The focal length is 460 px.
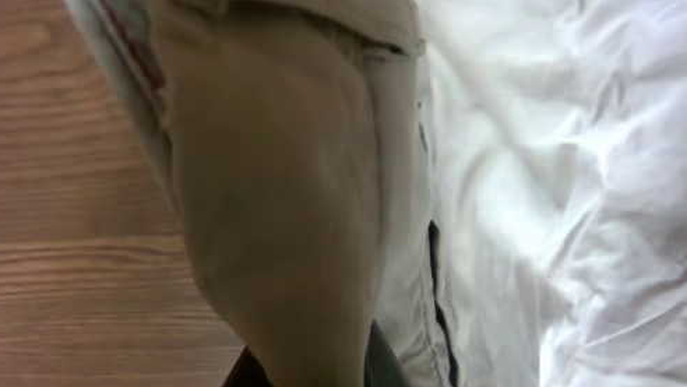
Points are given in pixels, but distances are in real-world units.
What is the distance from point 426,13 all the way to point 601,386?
0.231 m

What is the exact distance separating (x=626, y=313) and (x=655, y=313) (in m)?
0.016

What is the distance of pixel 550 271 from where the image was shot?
0.815ft

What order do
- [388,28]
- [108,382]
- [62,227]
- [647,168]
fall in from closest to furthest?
[388,28]
[647,168]
[62,227]
[108,382]

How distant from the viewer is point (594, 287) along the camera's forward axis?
251 millimetres

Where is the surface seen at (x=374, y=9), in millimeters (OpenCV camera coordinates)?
(14, -83, 201)

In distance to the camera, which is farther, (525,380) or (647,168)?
(525,380)

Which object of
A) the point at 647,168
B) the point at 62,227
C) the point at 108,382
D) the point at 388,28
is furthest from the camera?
the point at 108,382

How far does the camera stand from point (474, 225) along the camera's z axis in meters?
0.239

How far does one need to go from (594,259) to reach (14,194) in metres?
0.328

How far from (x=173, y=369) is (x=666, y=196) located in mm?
303

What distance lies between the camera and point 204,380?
11.65 inches

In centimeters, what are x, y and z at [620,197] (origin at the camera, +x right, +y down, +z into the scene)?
(14.2, 0.2, 23.9)

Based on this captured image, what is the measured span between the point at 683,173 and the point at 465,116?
116 mm

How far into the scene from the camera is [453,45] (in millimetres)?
217

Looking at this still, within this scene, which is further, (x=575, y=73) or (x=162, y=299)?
(x=162, y=299)

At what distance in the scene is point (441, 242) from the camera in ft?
0.786

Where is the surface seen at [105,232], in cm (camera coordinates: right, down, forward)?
(-14.2, 2.3, 26.3)

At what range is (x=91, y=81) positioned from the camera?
23.5 centimetres

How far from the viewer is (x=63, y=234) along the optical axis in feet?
0.863

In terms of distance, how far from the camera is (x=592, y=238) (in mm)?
244

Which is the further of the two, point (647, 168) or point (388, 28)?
point (647, 168)

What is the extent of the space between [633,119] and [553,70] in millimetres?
48
